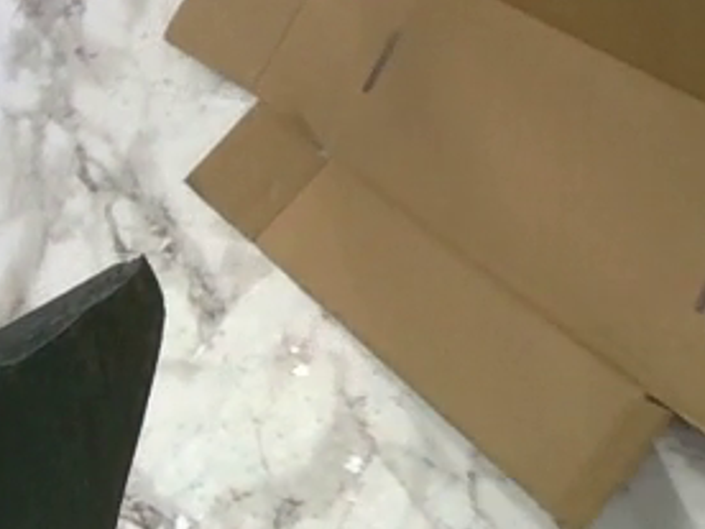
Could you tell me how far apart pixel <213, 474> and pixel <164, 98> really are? 182 mm
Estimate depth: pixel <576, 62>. 360 mm
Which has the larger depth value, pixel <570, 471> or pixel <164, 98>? Pixel <164, 98>
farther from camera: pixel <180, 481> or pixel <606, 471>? Pixel <180, 481>
